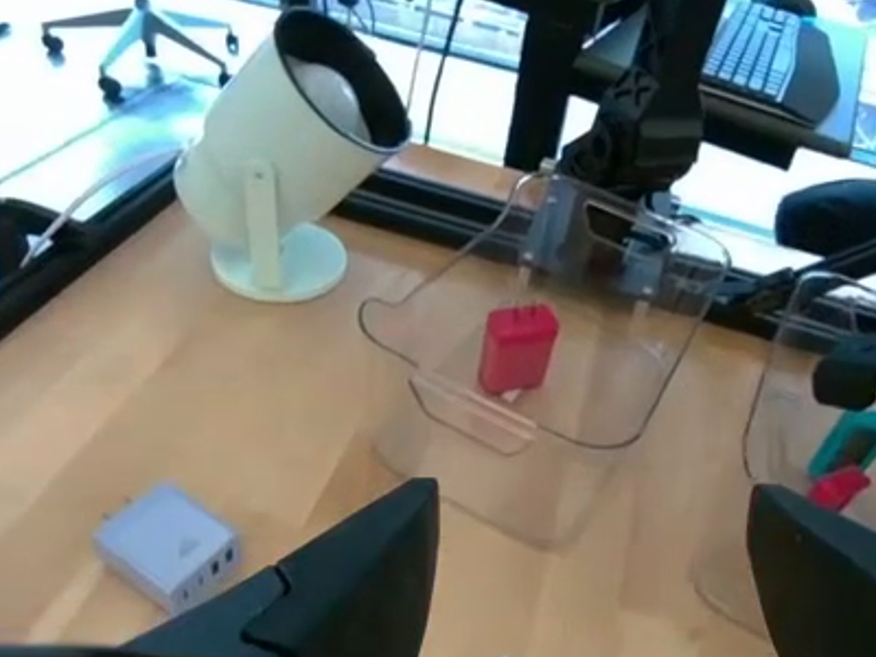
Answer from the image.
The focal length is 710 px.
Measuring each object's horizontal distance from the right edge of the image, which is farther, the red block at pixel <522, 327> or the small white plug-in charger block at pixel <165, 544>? the small white plug-in charger block
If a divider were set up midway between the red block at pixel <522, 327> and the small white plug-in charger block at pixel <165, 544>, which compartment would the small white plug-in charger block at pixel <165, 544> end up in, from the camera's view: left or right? left
